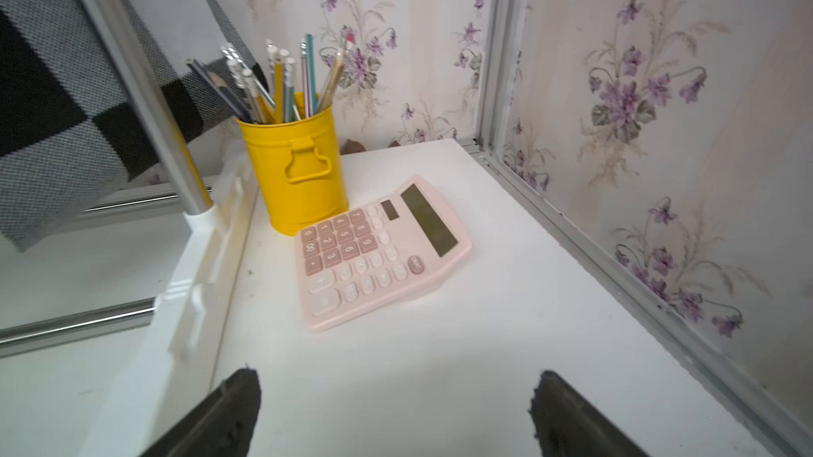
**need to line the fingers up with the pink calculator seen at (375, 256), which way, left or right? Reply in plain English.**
Easy: left.

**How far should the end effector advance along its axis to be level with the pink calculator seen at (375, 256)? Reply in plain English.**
Something like 0.153 metres.

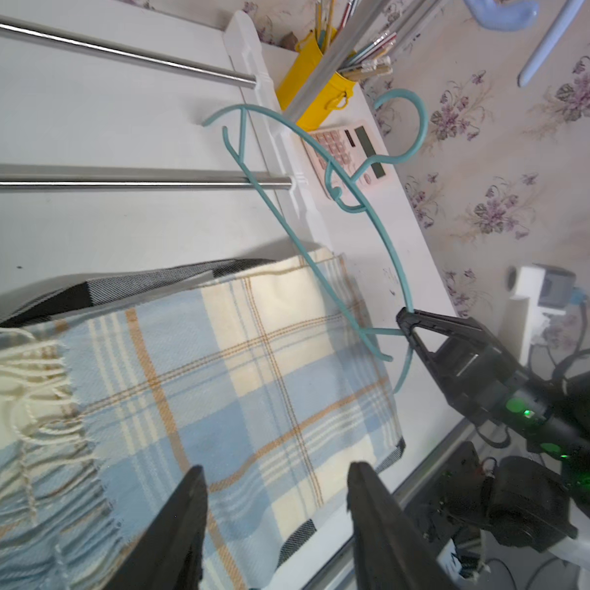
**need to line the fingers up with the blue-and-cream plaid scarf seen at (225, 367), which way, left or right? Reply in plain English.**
Easy: left.

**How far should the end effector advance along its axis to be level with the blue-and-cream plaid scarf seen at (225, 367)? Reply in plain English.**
Something like 0.207 metres.

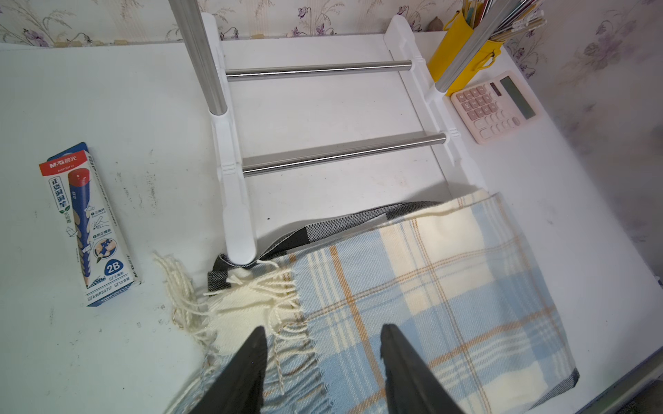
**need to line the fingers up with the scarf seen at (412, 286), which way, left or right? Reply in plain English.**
Easy: right.

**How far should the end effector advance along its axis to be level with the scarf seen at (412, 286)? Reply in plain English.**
Something like 0.170 metres.

